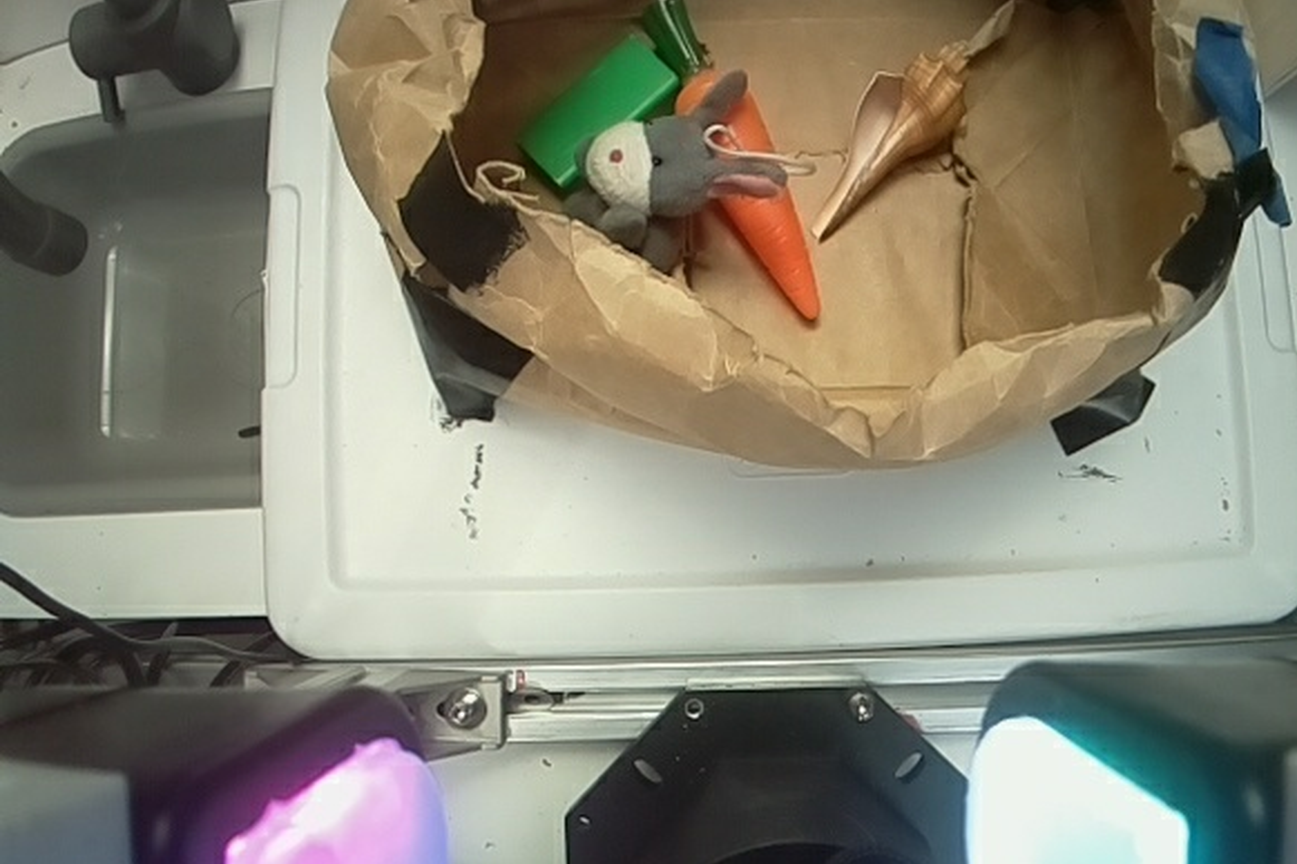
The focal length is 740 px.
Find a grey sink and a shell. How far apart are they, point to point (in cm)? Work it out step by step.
Grey sink: pixel (112, 353), depth ≈ 36.5 cm
Shell: pixel (902, 128), depth ≈ 26.7 cm
Gap across the image ≈ 38.4 cm
Depth gap = 36.5 − 26.7 = 9.8 cm
Total distance = √(gap across the image² + depth gap²) = √(38.4² + 9.8²) = 39.6 cm
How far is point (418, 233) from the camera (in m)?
0.174
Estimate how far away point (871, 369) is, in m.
0.280
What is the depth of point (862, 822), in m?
0.215
